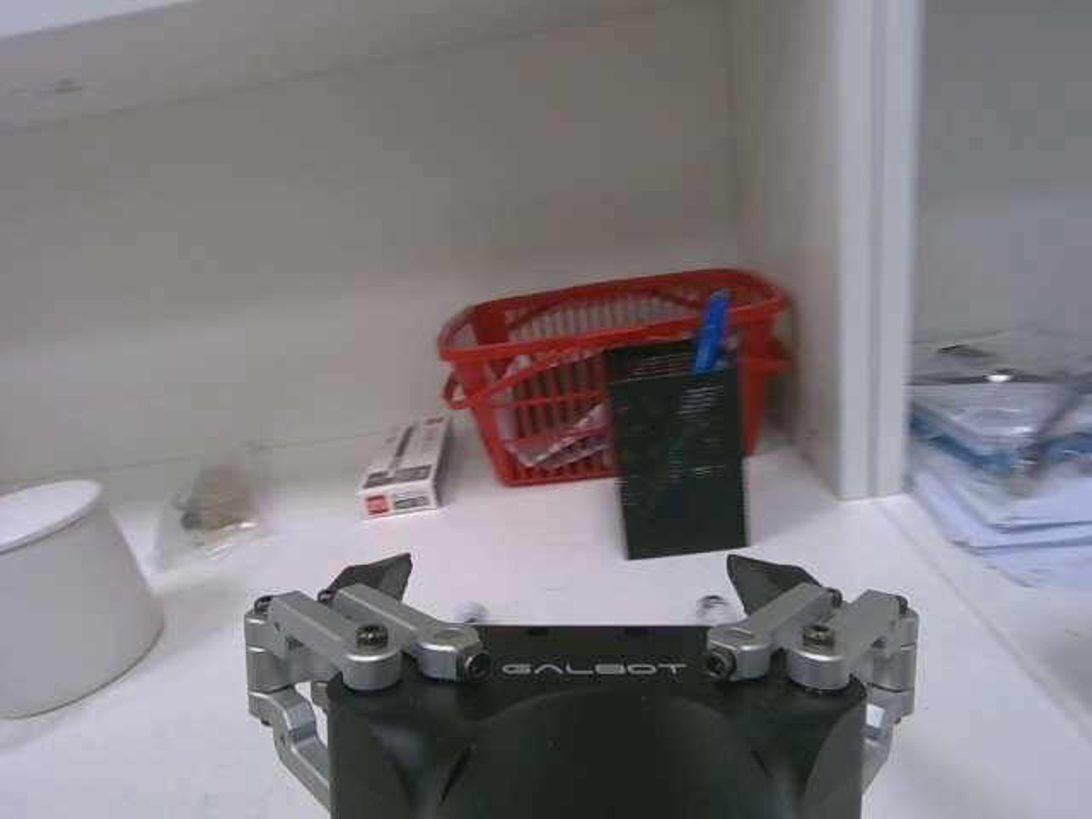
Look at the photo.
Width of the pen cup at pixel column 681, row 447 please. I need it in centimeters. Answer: 7.0 cm.
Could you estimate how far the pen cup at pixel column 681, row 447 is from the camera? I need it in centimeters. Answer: 36.5 cm.
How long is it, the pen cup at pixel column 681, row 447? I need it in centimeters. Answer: 13.0 cm.
